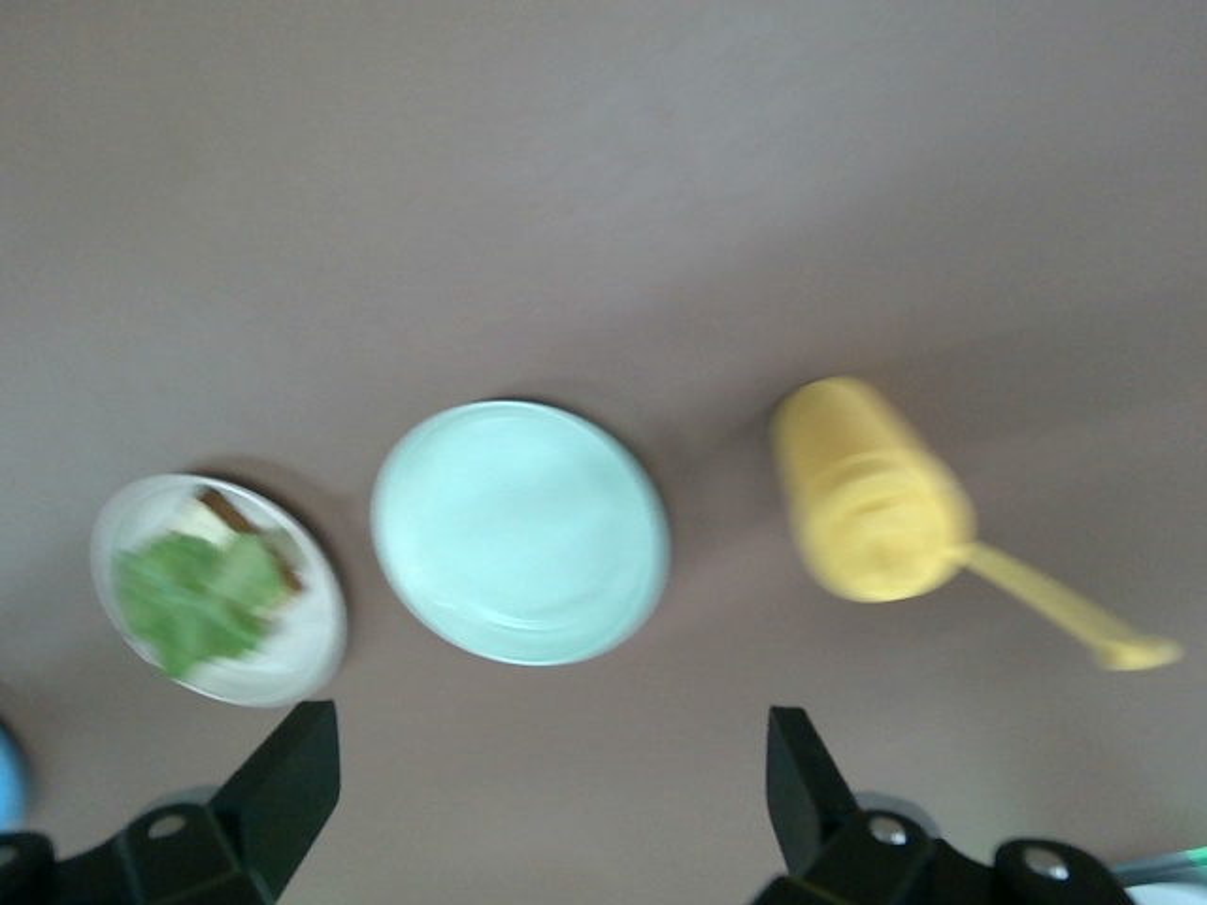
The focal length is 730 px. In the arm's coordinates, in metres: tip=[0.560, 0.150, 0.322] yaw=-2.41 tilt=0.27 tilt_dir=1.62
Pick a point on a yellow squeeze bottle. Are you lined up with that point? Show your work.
Yellow squeeze bottle: at (881, 519)
Spot straight below the gripper: (672, 387)
Error right in the image ≈ 0.099 m
Error up in the image ≈ -0.014 m
Image right, in the arm's axes = (cos(yaw), sin(yaw)) = (cos(-2.41), sin(-2.41)) = (-0.744, -0.668)
Image up, in the arm's axes = (-sin(yaw), cos(yaw)) = (0.668, -0.744)
Move = error right × image right + error up × image up = 0.099 × (-0.744, -0.668) + (-0.014) × (0.668, -0.744) = (-0.083, -0.056) m
Goal = tip + move = (0.560, 0.150) + (-0.083, -0.056) = (0.477, 0.094) m
Distance to move = √((-0.083)² + (-0.056)²) = 0.100 m
Lined up (within 0.02 m)? 0.100 ≥ 0.02, so no
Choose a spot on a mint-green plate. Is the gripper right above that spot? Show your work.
Mint-green plate: at (521, 536)
Spot straight below the gripper: (672, 387)
Error right in the image ≈ -0.105 m
Error up in the image ≈ -0.110 m
Image right, in the arm's axes = (cos(yaw), sin(yaw)) = (cos(-2.41), sin(-2.41)) = (-0.744, -0.668)
Image up, in the arm's axes = (-sin(yaw), cos(yaw)) = (0.668, -0.744)
Move = error right × image right + error up × image up = -0.105 × (-0.744, -0.668) + (-0.110) × (0.668, -0.744) = (0.005, 0.152) m
Goal = tip + move = (0.560, 0.150) + (0.005, 0.152) = (0.565, 0.302) m
Distance to move = √(0.005² + 0.152²) = 0.152 m
Lined up (within 0.02 m)? 0.152 ≥ 0.02, so no
